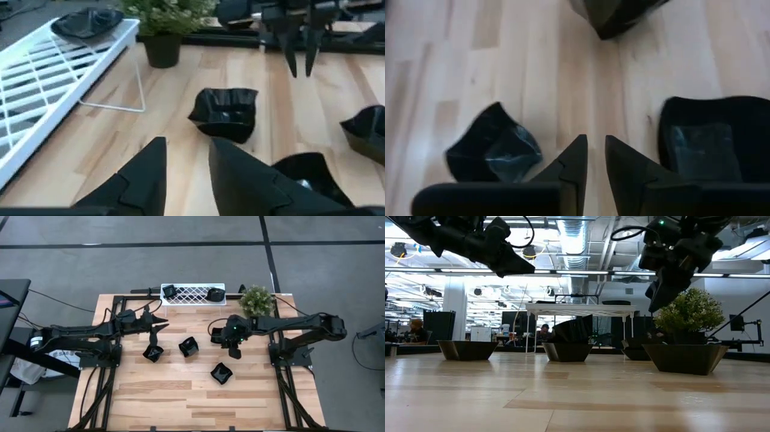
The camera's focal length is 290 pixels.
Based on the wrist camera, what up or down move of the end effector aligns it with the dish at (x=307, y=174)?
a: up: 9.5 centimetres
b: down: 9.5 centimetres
b: down: 9.5 centimetres
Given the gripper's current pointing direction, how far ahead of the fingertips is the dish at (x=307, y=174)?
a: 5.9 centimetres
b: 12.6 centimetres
b: 12.6 centimetres
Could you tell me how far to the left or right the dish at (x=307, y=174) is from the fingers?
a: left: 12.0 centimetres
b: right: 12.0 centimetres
b: right: 12.0 centimetres
